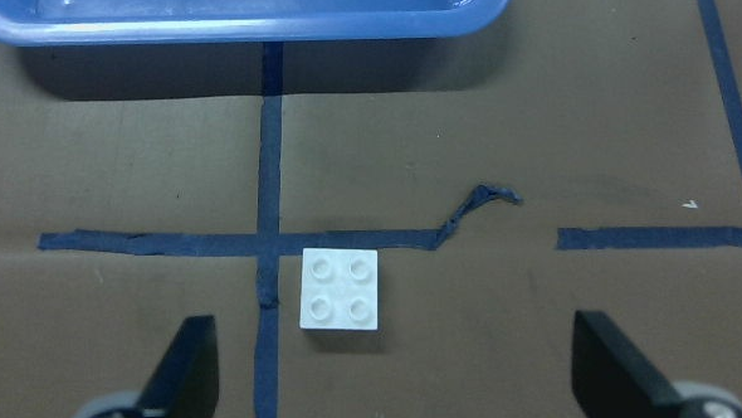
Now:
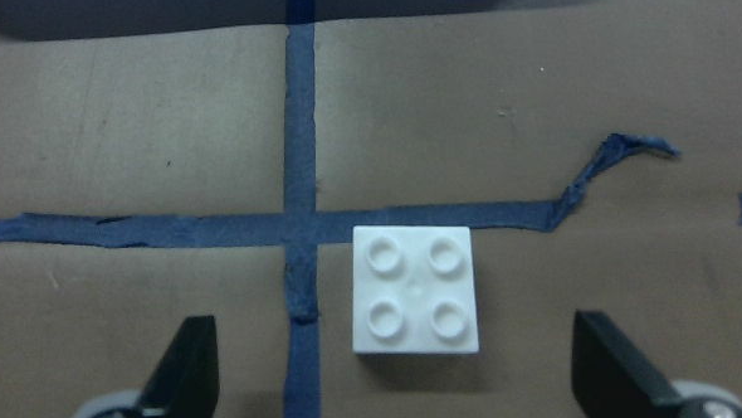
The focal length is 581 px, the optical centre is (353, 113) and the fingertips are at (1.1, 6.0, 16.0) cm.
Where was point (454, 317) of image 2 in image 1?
[363, 308]
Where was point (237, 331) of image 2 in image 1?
[224, 313]
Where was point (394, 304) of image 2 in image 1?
[326, 299]
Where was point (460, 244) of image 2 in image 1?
[370, 262]
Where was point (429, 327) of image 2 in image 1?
[347, 314]
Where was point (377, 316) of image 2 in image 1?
[316, 306]
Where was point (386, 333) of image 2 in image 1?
[321, 317]
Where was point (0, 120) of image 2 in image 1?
[55, 160]
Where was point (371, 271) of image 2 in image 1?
[313, 278]
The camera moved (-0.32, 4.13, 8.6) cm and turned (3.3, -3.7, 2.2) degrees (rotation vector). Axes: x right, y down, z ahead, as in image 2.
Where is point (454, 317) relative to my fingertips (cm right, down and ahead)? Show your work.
Match in image 1: (363, 308)
Lens distortion: small
Corrected for the turn = (363, 308) rotated by (-3.3, 3.7, -2.2) degrees = (410, 346)
Disparity in x = 410 − 454 = -44 px
Pixels from centre = 410 − 353 = 57 px
Depth = (focal length × move right − pixels from centre × move ahead) / disparity = (581 × (-0.32) − 57 × 8.6) / (-44) = (-185.92 − 490.2) / (-44) = -676.12 / (-44) = 15.4 cm
Right of the camera = (x − centre x) × depth / focal length = (454 − 353) × 15.4 / 581 = 2.7 cm
Down from the camera = (y − centre y) × depth / focal length = (317 − 113) × 15.4 / 581 = 5.4 cm
From the fingertips = (right, down, depth) − fingertips = (2.7, 5.4, 15.4) − (1.1, 6.0, 16.0) = (1.6, -0.6, -0.6) cm
Would closing now pinch that exact spot? yes
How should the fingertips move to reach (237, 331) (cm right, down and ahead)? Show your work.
Match in image 1: (224, 313)
Lens distortion: small
Corrected for the turn = (224, 313) rotated by (-3.3, 3.7, -2.2) degrees = (269, 353)
Disparity in x = 269 − 237 = 32 px
Pixels from centre = 269 − 353 = -84 px
Depth = (focal length × move right − pixels from centre × move ahead) / disparity = (581 × (-0.32) − (-84) × 8.6) / 32 = (-185.92 − (-722.4)) / 32 = 536.48 / 32 = 16.8 cm
Right of the camera = (x − centre x) × depth / focal length = (237 − 353) × 16.8 / 581 = -3.4 cm
Down from the camera = (y − centre y) × depth / focal length = (331 − 113) × 16.8 / 581 = 6.3 cm
From the fingertips = (right, down, depth) − fingertips = (-3.4, 6.3, 16.8) − (1.1, 6.0, 16.0) = (-4.5, 0.3, 0.8) cm
Would closing now pinch that exact spot? maybe
